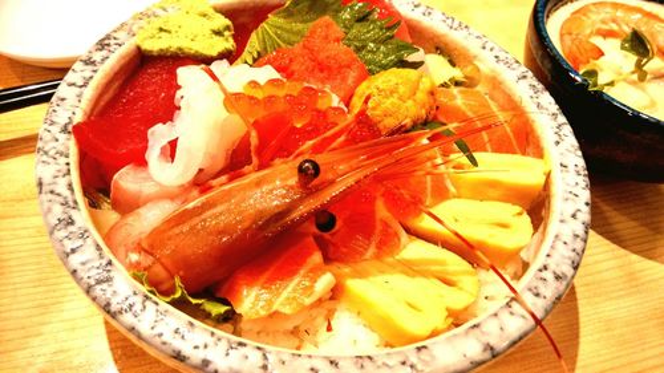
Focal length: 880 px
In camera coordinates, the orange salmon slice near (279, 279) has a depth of 25.5 cm.
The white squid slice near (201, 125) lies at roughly 26.4 cm from the camera.
